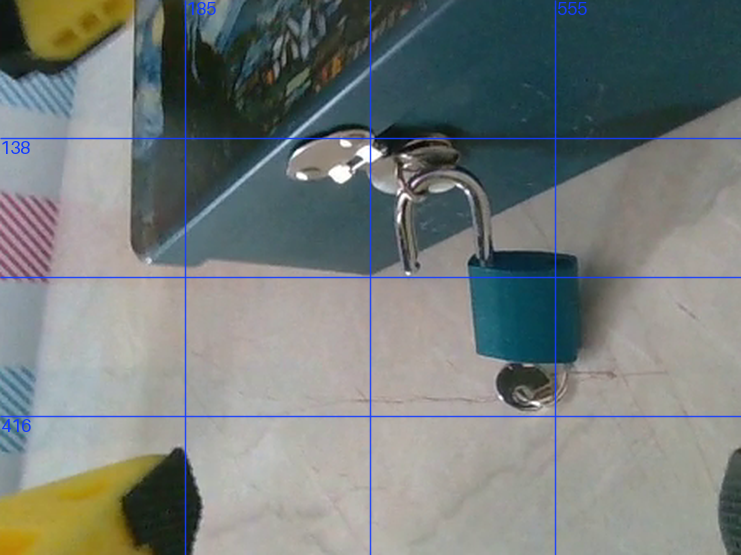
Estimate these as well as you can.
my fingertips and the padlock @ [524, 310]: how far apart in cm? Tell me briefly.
approx 5.2 cm

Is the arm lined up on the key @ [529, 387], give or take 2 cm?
No

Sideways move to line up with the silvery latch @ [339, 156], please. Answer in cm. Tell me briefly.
For the silvery latch @ [339, 156]: 2.2 cm left.

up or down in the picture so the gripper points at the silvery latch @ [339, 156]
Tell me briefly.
Up.

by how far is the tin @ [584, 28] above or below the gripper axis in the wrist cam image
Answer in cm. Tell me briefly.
Target offset 5.8 cm up.

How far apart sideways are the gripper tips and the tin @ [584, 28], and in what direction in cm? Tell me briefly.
2.0 cm right to line up with the tin @ [584, 28].

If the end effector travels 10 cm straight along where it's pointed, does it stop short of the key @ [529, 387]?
No

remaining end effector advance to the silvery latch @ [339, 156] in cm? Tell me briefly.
Roughly 4.9 cm ahead of the tips.

